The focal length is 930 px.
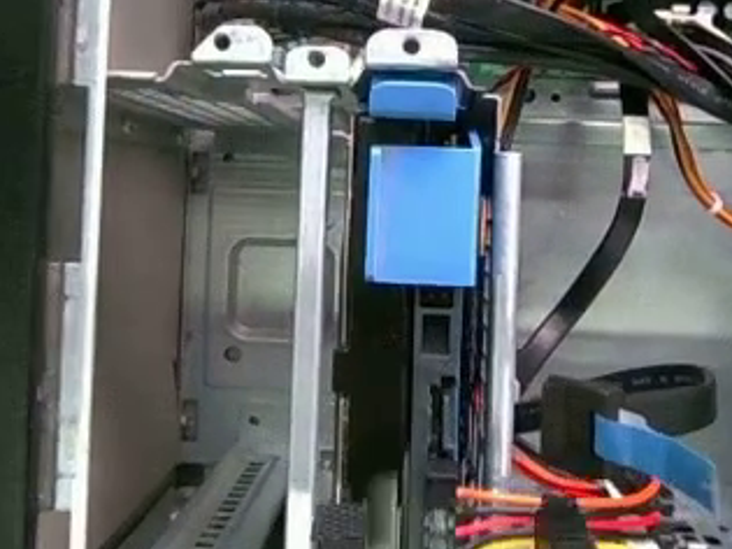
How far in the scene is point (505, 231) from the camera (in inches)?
7.26

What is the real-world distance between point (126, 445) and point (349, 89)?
0.440 feet

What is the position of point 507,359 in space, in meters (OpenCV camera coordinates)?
(0.028, 0.017, 0.186)

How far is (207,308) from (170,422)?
0.04 meters

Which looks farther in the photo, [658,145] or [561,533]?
[658,145]

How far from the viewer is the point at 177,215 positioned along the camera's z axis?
1.046ft

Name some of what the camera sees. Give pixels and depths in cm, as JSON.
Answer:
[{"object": "disk", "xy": [419, 215], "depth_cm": 17.4}]

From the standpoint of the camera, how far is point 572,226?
0.33 m

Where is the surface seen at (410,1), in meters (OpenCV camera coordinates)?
(0.012, -0.072, 0.238)

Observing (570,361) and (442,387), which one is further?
(570,361)

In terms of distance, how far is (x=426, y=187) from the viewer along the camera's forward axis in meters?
0.17

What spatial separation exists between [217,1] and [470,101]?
133 millimetres

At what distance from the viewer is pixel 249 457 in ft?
1.07

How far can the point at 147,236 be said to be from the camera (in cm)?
28.1

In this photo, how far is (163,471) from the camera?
30.9 cm

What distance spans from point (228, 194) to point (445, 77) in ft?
0.56

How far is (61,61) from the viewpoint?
0.532ft

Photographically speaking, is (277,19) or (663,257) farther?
(663,257)
